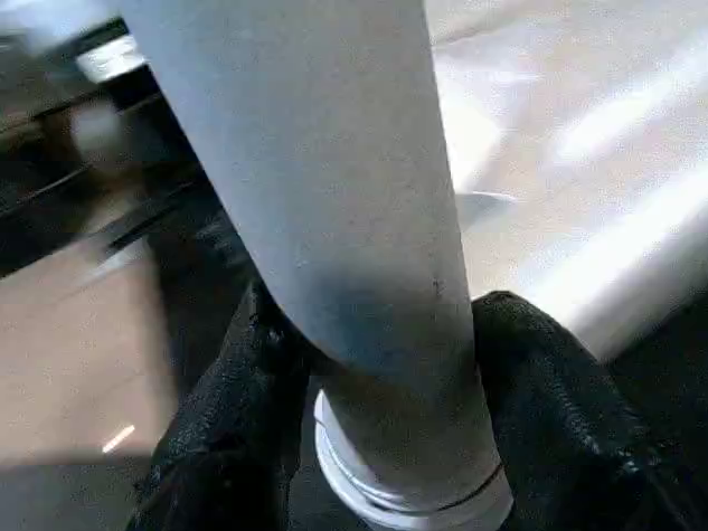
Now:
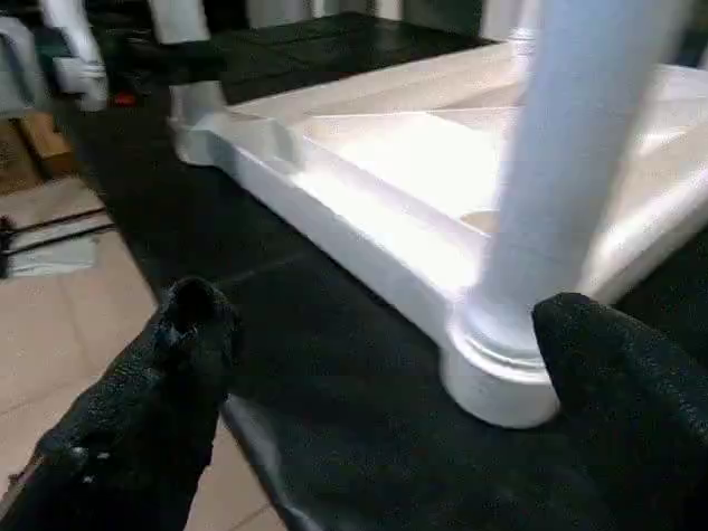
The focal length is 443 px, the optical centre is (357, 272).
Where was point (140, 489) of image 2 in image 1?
on the gripper
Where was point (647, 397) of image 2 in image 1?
on the gripper
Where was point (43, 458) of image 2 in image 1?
on the gripper
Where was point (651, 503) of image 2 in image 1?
on the gripper
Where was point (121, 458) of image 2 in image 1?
on the gripper
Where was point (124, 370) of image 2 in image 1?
on the gripper
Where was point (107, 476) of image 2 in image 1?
on the gripper
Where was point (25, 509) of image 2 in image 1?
on the gripper
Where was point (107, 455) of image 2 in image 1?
on the gripper
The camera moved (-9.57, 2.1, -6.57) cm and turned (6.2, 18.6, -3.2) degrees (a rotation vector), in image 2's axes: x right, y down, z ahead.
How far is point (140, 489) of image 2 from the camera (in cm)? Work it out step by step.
In image 1: it moves with the camera, so can't triangulate
Depth by eye ≈ 6.0 cm
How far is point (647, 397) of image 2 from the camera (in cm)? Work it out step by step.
In image 1: it moves with the camera, so can't triangulate
Depth by eye ≈ 6.3 cm
